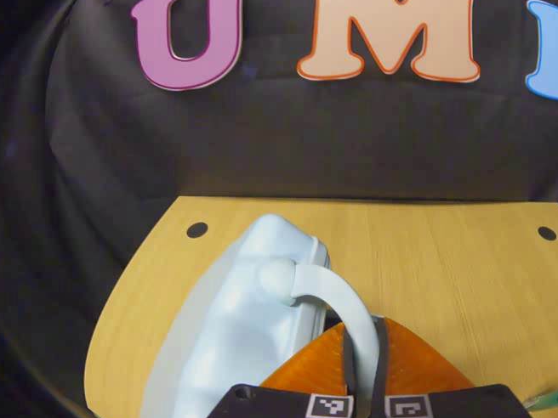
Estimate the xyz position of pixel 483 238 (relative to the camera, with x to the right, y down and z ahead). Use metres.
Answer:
(0.385, 0.068, 0.410)

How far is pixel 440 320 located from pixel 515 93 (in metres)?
0.48

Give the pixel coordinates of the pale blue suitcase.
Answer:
(236,332)

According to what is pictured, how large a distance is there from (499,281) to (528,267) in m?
0.08

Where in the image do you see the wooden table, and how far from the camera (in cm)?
(457, 280), 35.4 cm

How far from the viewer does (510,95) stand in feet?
1.04

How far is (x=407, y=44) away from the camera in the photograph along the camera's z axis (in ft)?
1.06

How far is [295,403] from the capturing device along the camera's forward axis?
65 millimetres

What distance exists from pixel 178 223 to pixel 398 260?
48.5cm

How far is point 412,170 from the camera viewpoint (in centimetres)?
48.7

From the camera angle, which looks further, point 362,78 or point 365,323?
point 362,78

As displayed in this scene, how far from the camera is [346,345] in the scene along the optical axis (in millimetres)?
108

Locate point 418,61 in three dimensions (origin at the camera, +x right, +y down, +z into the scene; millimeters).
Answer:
(201, -276, 335)

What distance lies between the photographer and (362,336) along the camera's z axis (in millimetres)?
110

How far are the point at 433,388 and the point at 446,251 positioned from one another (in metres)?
0.42

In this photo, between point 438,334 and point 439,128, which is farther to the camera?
point 439,128

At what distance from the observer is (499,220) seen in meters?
0.44

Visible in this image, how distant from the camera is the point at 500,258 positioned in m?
0.36

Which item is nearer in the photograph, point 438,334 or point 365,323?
point 365,323
